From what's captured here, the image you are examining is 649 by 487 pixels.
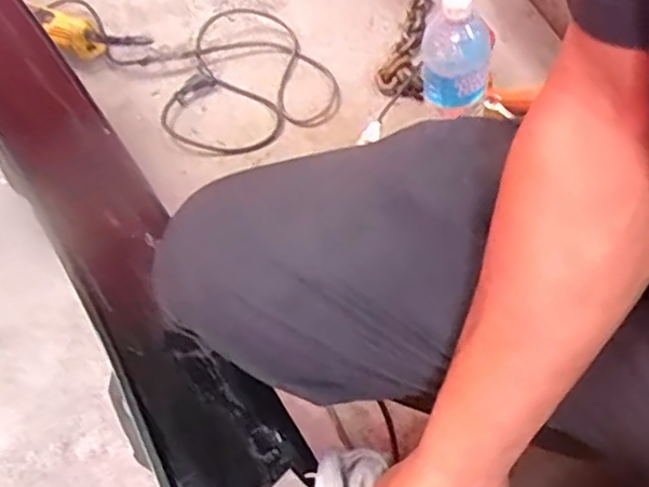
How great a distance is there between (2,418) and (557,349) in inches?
25.98

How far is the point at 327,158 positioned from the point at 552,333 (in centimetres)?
20.4

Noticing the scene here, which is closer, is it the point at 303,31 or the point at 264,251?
the point at 264,251

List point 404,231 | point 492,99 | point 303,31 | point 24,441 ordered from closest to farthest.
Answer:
point 404,231 → point 24,441 → point 492,99 → point 303,31

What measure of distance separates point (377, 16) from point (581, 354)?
83.4 centimetres

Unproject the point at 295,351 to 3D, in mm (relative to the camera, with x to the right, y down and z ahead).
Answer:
(-17, 69, 424)

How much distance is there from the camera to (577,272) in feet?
1.10

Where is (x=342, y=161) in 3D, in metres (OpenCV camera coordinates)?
(0.014, -0.057, 0.453)

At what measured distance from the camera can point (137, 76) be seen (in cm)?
107.5

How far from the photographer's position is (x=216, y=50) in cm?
107.7

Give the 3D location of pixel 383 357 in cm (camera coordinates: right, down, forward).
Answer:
(3.9, 7.4, 41.9)

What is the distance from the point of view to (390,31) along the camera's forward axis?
3.423ft

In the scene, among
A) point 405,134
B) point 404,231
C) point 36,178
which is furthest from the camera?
point 36,178

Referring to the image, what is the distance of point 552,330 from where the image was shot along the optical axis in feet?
1.15

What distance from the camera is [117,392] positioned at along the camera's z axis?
0.54 metres

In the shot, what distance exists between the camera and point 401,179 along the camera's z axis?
1.356 feet

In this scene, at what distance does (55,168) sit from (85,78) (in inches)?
16.74

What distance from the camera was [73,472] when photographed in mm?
734

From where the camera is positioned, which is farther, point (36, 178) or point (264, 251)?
point (36, 178)

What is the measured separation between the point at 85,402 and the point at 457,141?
1.817 feet

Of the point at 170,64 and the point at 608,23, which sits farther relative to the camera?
the point at 170,64

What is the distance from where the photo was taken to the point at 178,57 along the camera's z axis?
42.43 inches

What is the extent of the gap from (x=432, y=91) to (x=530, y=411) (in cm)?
46.6
